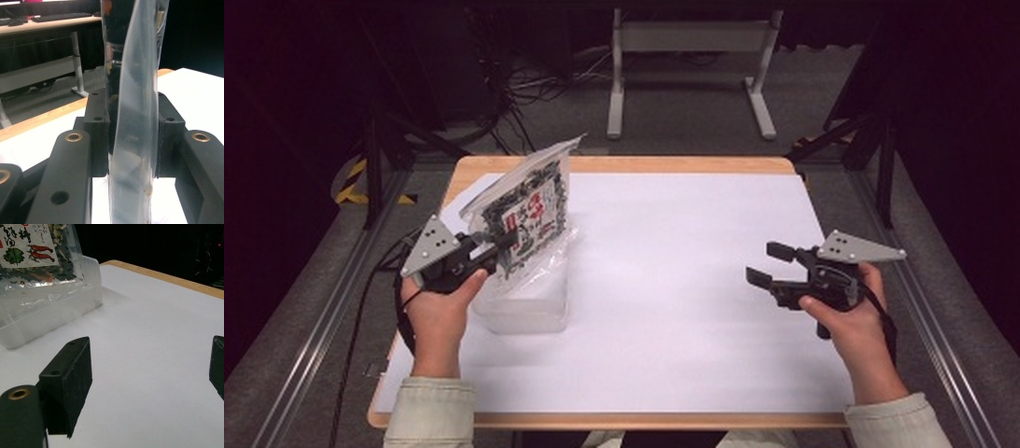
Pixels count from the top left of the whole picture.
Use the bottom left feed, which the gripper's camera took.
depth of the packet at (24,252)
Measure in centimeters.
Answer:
35.4
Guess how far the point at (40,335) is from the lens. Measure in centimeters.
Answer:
39.0
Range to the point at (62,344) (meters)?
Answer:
0.361
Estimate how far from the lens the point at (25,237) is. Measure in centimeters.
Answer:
33.9
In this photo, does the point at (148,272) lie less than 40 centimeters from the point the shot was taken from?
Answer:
No
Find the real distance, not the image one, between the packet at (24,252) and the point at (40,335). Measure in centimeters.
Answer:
14.4
